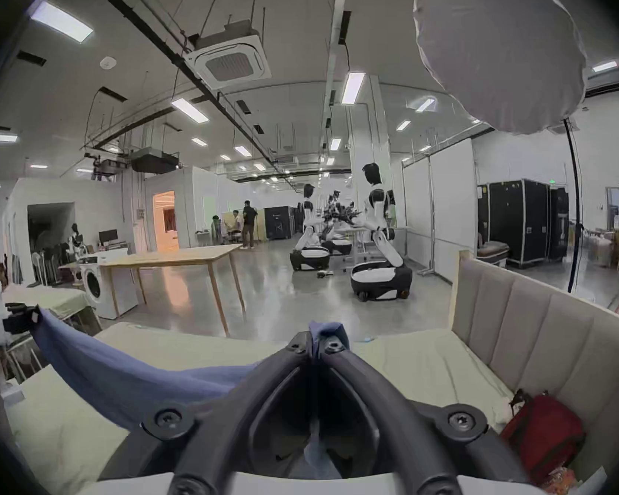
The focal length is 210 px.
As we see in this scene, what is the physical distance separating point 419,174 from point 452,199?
3.224 feet

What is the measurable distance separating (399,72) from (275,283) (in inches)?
253.98

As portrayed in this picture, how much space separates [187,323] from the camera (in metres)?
2.031

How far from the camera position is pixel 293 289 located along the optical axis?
296.1cm

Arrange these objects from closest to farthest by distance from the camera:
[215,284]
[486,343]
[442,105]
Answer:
[486,343], [215,284], [442,105]

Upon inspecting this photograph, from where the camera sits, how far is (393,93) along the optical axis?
5295mm

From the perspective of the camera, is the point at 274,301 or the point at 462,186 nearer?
the point at 462,186

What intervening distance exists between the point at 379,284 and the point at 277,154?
7679mm

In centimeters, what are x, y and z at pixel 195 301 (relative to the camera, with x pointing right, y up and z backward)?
(-165.2, -77.5, -270.2)

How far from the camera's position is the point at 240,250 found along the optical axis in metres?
6.595

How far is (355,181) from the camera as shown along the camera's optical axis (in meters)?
5.446

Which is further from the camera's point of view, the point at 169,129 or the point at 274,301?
the point at 169,129

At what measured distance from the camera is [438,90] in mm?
4763

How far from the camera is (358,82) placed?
2.924 metres

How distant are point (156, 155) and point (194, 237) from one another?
2.974 meters

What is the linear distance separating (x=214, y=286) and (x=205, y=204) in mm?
6153

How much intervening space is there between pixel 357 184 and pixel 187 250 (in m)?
4.554

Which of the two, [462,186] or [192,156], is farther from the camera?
[192,156]

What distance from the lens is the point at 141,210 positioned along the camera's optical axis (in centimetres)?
602.3

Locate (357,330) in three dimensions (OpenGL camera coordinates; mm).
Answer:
(421, -745, -1749)

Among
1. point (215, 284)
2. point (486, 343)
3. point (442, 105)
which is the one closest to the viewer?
point (486, 343)

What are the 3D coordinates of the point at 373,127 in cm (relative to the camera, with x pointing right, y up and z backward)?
(176.1, 336.9, -507.0)

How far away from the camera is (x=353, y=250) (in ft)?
14.283
